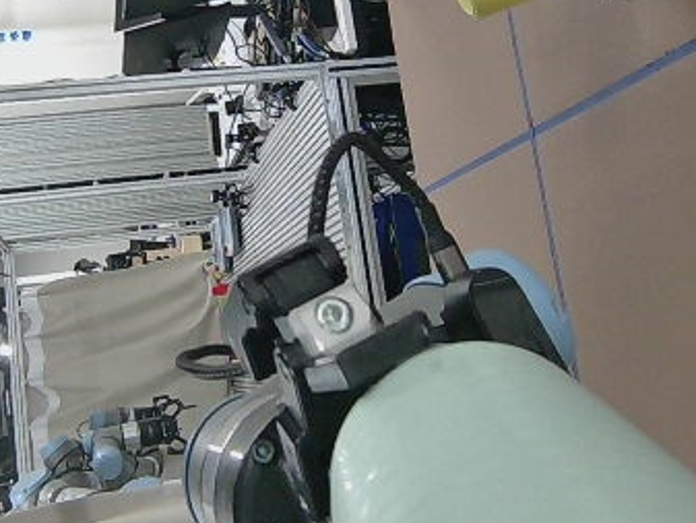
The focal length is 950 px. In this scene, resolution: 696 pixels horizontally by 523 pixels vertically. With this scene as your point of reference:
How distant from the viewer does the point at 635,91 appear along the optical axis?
850 millimetres

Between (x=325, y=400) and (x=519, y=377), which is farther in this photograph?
(x=325, y=400)

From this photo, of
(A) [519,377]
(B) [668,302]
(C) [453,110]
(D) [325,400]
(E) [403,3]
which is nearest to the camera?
(A) [519,377]

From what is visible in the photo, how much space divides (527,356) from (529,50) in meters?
0.85

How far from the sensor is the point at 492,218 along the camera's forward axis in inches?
46.72

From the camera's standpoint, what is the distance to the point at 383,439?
20.3cm

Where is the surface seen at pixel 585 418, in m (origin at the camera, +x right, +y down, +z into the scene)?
(0.044, 0.029, 0.186)

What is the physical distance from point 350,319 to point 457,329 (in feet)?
0.21

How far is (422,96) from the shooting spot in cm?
136.9

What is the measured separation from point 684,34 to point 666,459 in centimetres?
67.1

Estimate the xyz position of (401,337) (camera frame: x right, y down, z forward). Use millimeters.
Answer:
(14, 20, 260)

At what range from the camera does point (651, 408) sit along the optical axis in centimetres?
90.6

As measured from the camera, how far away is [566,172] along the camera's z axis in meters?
0.99

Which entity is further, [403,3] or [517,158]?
[403,3]

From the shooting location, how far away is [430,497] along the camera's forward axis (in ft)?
0.55

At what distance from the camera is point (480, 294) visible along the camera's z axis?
0.32 m

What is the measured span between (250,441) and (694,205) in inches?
22.51

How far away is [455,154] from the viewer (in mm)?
1277

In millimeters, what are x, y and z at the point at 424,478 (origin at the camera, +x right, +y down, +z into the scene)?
(13, 38, 174)

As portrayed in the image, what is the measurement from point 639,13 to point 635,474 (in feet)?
2.43

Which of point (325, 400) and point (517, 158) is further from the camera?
point (517, 158)

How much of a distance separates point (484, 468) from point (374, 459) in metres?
0.03

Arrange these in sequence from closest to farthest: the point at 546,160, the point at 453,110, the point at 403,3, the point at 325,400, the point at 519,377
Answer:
the point at 519,377, the point at 325,400, the point at 546,160, the point at 453,110, the point at 403,3
